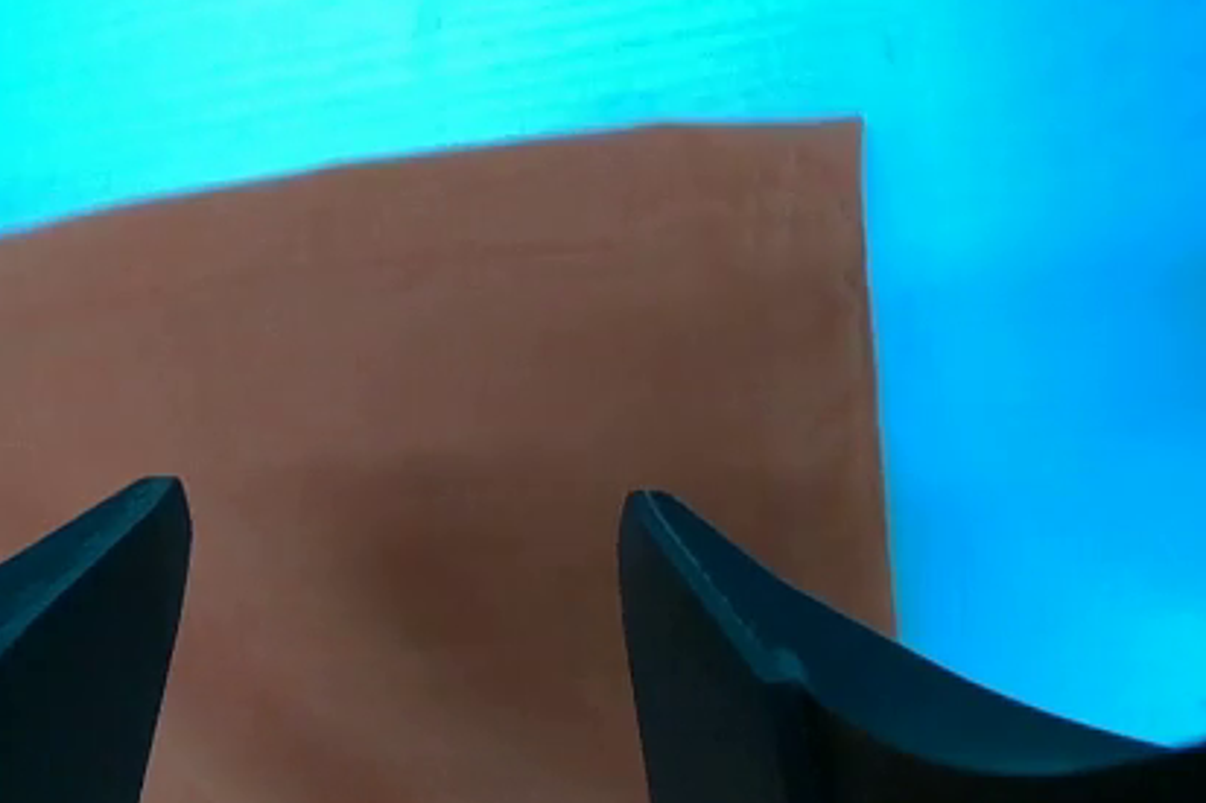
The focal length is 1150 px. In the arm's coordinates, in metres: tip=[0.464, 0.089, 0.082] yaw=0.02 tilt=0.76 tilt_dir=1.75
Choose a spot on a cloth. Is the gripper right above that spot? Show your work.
Cloth: pixel (410, 372)
Going straight down, the gripper lands at: (467, 439)
Error right in the image ~ -0.010 m
Error up in the image ~ 0.012 m
Image right, in the arm's axes = (cos(yaw), sin(yaw)) = (cos(0.02), sin(0.02)) = (1.000, 0.020)
Image up, in the arm's axes = (-sin(yaw), cos(yaw)) = (-0.020, 1.000)
Move = error right * image right + error up * image up = -0.010 * (1.000, 0.020) + 0.012 * (-0.020, 1.000) = (-0.010, 0.012) m
New position = tip + move = (0.464, 0.089) + (-0.010, 0.012) = (0.454, 0.101) m
Length of the move = sqrt((-0.010)**2 + 0.012**2) = 0.016 m
Lined up (within 0.02 m)? 0.016 < 0.02, so yes
